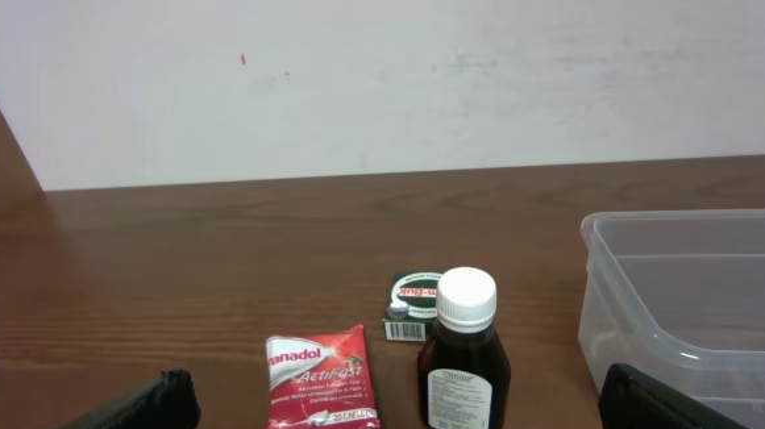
### If a curtain were drawn across the photo starting from the left edge, would the container at pixel (693, 316) be hidden before the centre is?
no

### To centre the container at pixel (693, 316) by extending the frame, which side should I extend, right or left?
right

